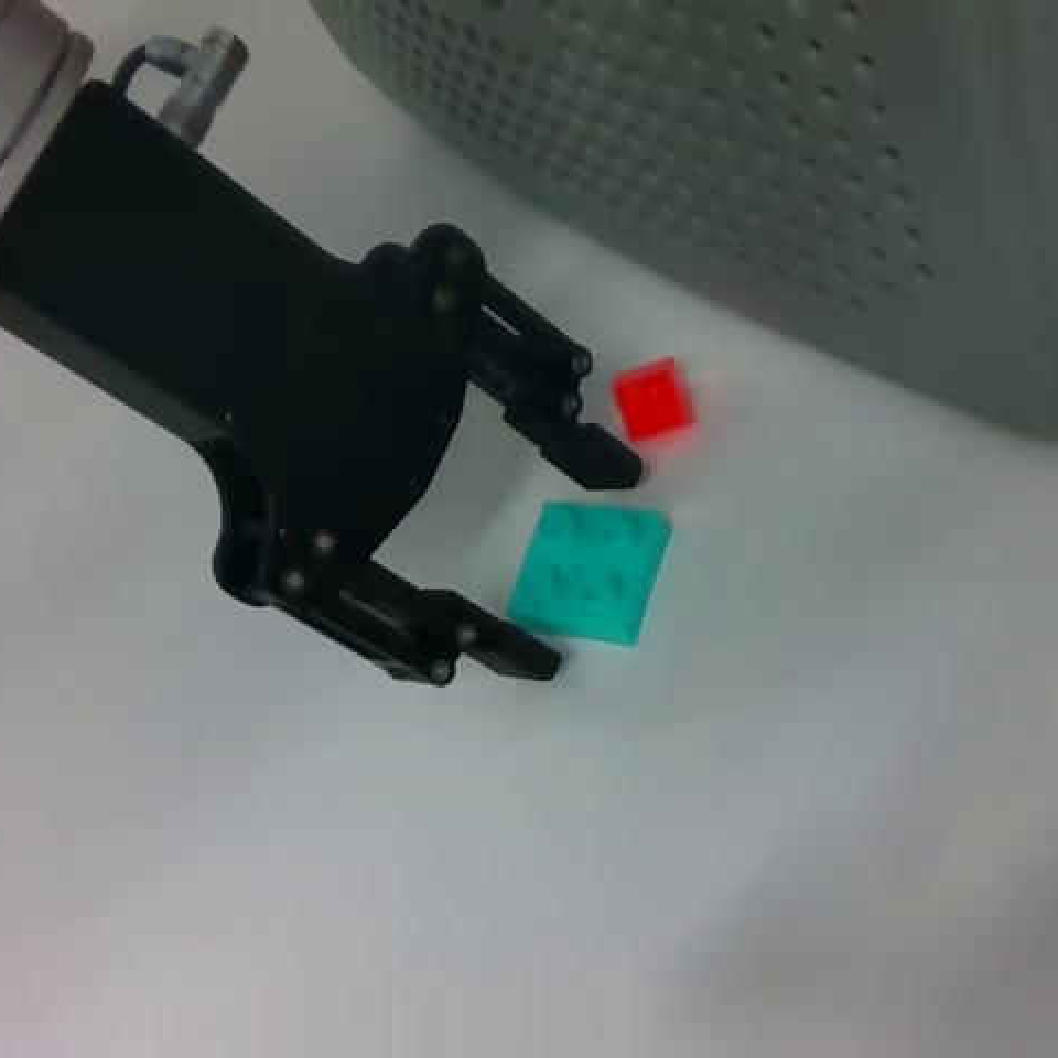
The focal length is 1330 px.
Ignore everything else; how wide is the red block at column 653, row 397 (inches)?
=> 0.7
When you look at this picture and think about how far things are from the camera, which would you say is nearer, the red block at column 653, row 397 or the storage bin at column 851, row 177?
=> storage bin
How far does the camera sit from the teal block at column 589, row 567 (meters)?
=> 0.311
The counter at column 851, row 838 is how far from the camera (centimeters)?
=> 26.5
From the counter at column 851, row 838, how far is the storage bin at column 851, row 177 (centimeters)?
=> 12.7
